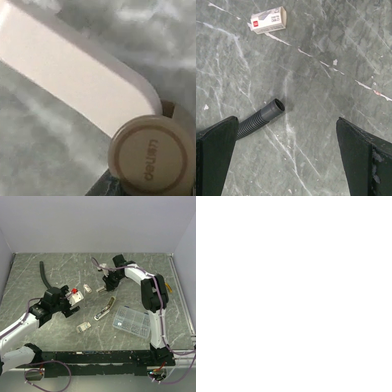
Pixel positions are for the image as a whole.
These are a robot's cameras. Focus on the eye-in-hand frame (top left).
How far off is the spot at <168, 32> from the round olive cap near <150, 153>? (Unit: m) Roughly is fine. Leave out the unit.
0.04
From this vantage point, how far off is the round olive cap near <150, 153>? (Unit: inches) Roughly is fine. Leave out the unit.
5
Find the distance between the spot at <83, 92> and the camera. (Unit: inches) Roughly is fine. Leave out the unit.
5
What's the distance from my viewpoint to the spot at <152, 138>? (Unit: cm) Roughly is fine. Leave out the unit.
12
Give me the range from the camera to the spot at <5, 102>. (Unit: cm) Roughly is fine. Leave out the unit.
17
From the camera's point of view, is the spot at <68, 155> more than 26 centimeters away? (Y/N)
N
